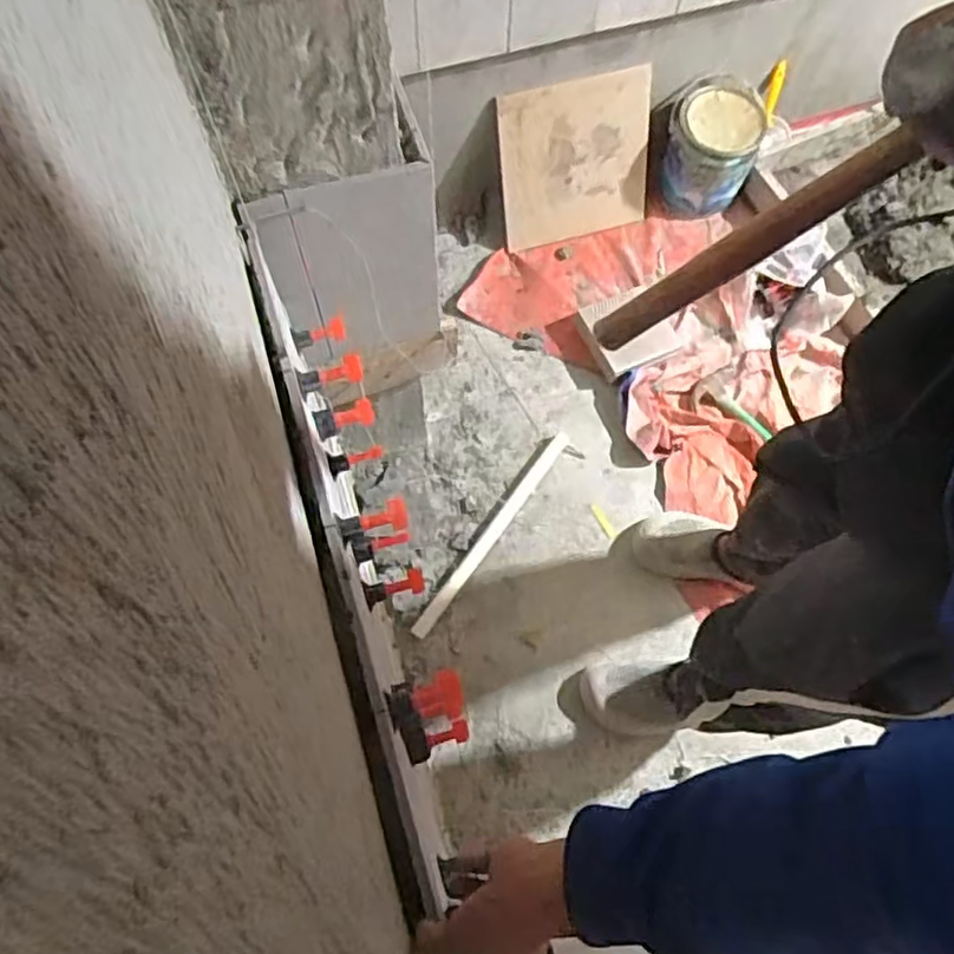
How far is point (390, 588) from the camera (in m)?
0.73
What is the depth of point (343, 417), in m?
0.78
